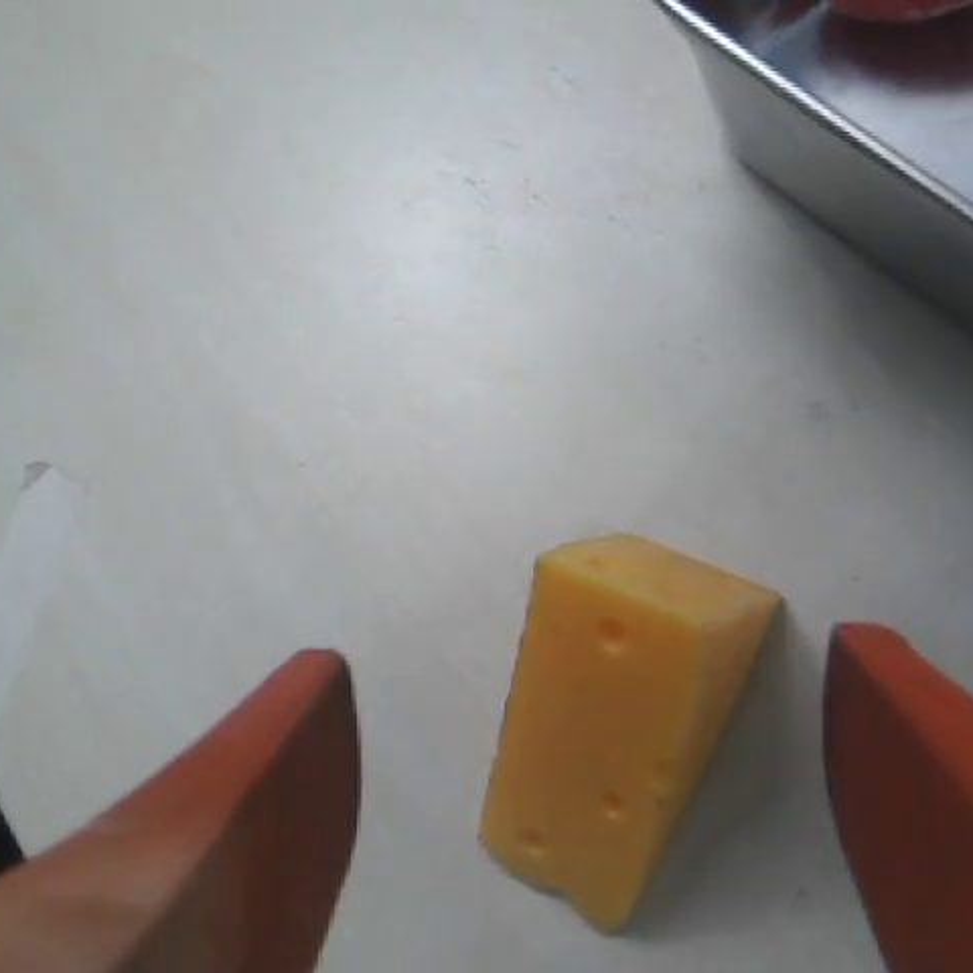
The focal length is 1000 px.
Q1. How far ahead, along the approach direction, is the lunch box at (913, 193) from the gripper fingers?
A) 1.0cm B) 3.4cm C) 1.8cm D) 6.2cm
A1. D) 6.2cm

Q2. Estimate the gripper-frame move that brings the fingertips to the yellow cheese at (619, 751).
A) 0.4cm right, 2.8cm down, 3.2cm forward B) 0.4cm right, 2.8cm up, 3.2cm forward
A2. A) 0.4cm right, 2.8cm down, 3.2cm forward

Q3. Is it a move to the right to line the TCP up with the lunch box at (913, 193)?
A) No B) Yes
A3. B) Yes

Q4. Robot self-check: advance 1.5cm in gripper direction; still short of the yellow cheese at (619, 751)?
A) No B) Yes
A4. B) Yes

